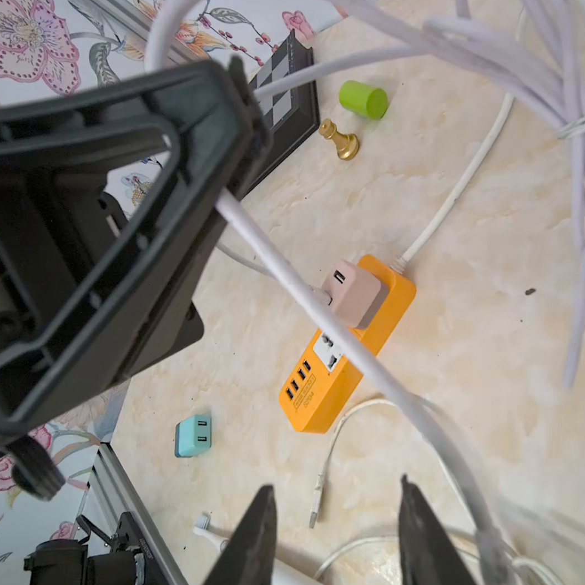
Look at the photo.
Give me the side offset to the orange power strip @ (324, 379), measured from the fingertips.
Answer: About 1.3 cm to the left, I think.
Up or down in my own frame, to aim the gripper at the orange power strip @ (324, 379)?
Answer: To aim directly at the orange power strip @ (324, 379), the end effector must shift, in its own frame, down.
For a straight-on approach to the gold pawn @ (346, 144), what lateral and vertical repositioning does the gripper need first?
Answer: I'd say 0.8 cm to the right and 4.6 cm up.
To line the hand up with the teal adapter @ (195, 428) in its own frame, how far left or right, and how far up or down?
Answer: The in-plane displacement from the gripper axis to the teal adapter @ (195, 428) amounts to 18.1 cm to the left and 25.9 cm down.
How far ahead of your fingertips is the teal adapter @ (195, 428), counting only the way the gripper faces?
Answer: That'd be 28.8 cm.
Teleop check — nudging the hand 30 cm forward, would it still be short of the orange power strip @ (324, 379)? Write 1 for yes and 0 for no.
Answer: 0
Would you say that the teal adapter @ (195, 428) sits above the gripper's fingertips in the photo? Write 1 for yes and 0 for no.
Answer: 1.
